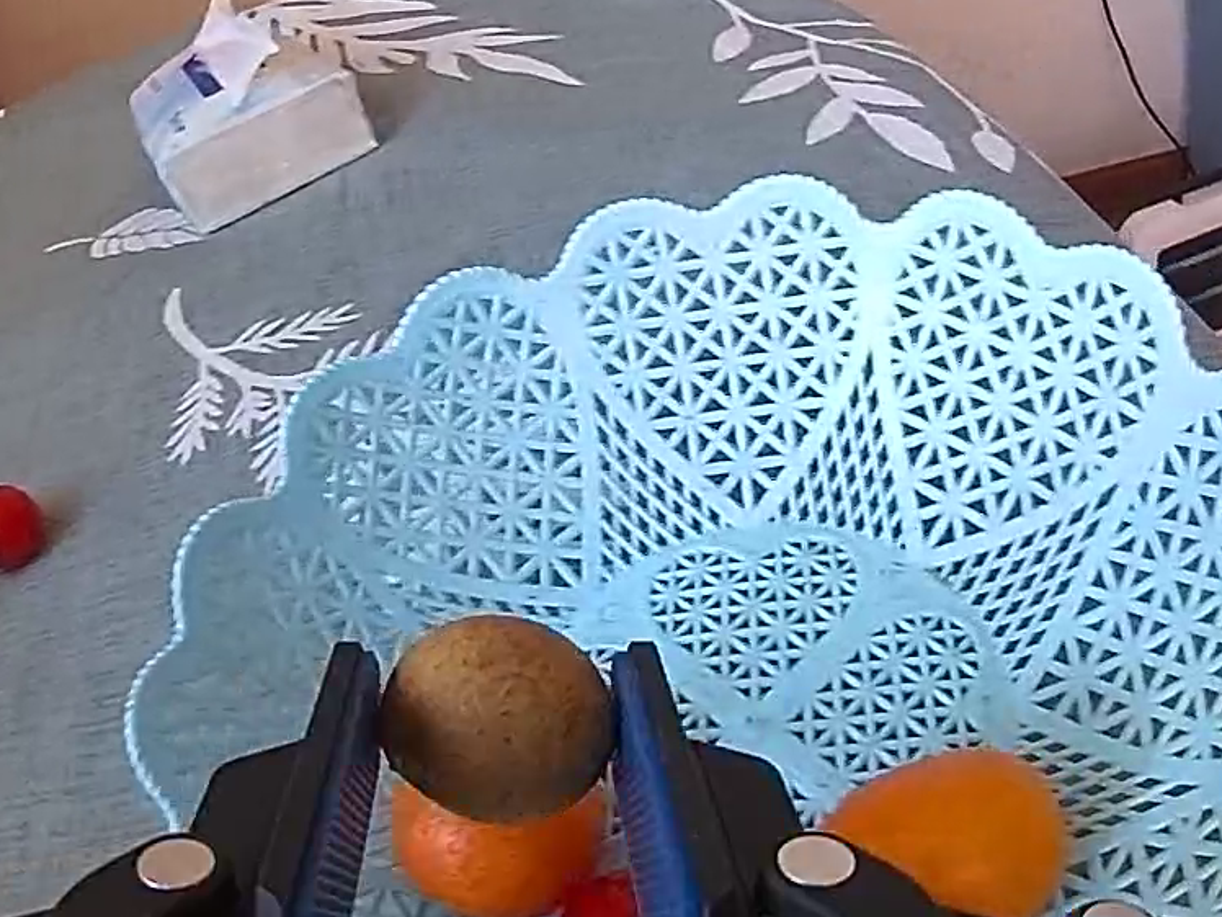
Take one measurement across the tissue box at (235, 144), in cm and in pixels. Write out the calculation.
True span ≈ 9.3 cm
Edges: (164, 184), (353, 80)
Span in the image = √((353 − 164)² + (184 − 80)²) = 216 px
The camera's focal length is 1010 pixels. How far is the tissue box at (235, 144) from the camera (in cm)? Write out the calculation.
Distance = focal length × true span ÷ span in the image = 1010 × 9.3 ÷ 216 = 43.5 cm
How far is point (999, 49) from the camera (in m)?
1.23
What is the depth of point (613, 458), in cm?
23.5
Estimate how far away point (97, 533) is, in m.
0.30
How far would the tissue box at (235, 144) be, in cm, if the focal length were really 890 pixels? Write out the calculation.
Distance = focal length × true span ÷ span in the image = 890 × 9.3 ÷ 216 = 38.3 cm
